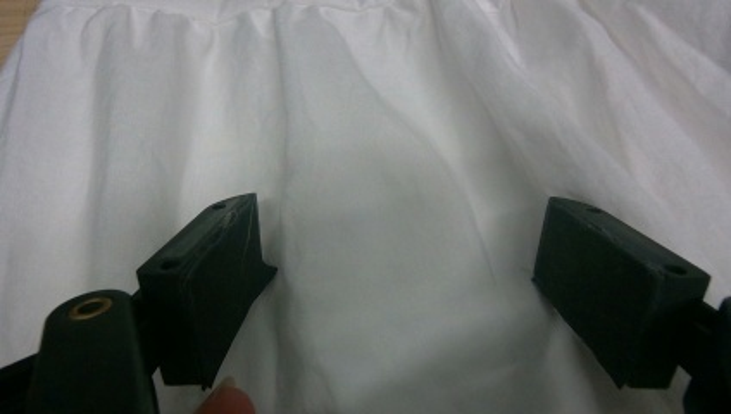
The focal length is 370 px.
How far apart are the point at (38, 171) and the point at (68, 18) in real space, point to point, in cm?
8.9 centimetres.

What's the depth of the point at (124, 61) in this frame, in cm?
14.5 centimetres.

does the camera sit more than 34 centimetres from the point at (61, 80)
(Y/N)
N.

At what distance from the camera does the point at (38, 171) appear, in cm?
11.5 centimetres.

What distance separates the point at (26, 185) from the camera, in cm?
11.1 centimetres.

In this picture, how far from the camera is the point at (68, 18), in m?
0.161 metres.

